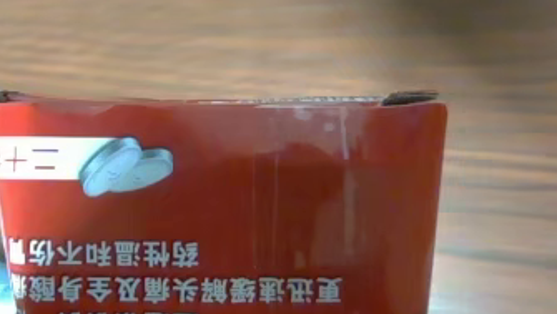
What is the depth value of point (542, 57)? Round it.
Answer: 20 centimetres.
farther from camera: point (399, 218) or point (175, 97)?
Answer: Point (175, 97).
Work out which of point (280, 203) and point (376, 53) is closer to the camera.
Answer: Point (280, 203).
